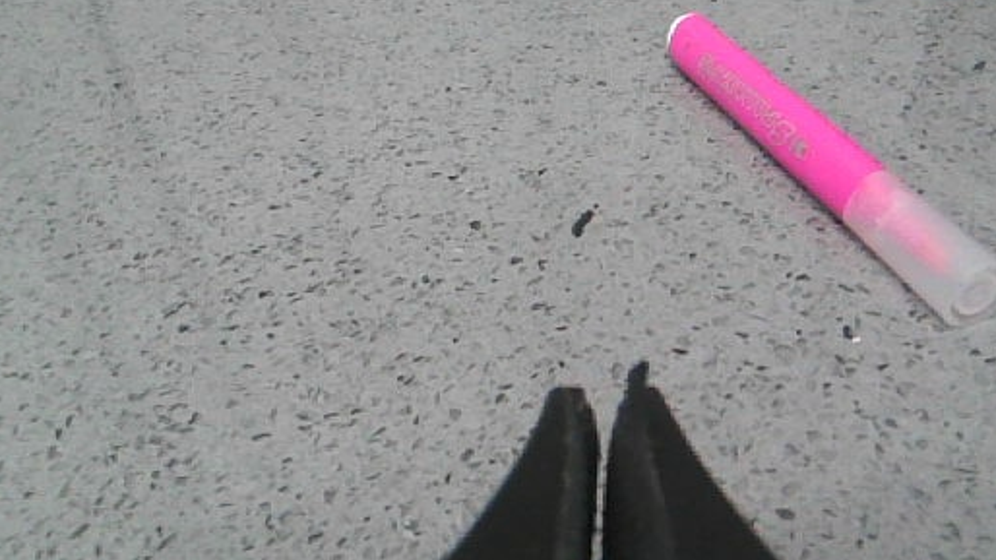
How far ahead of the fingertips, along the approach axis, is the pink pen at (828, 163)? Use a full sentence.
The forward distance from the fingertips along the tool axis to the pink pen at (828, 163) is 11 cm.
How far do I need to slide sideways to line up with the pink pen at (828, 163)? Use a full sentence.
The side offset from the fingertips to the pink pen at (828, 163) works out to 5 cm to the right.
